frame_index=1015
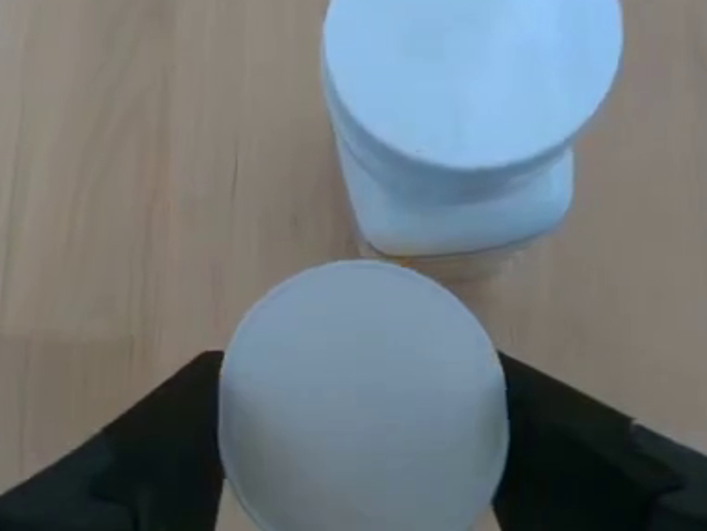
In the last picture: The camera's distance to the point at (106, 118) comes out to 170 mm.
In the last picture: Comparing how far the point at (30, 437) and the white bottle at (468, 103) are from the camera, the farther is the point at (30, 437).
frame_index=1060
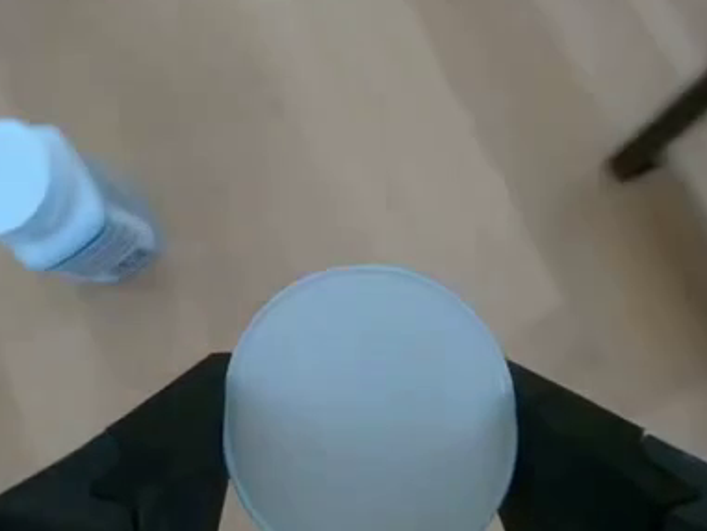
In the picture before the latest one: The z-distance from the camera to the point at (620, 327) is 155 mm.
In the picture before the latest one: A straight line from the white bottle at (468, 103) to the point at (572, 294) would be 92 mm long.
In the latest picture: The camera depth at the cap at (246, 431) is 88 mm.
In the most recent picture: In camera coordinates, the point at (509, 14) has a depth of 267 mm.
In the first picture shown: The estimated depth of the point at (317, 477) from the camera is 87 mm.
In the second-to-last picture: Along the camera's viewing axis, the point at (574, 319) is 156 mm out.
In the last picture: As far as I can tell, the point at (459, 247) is 254 mm from the camera.
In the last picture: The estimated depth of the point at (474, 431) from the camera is 88 mm.
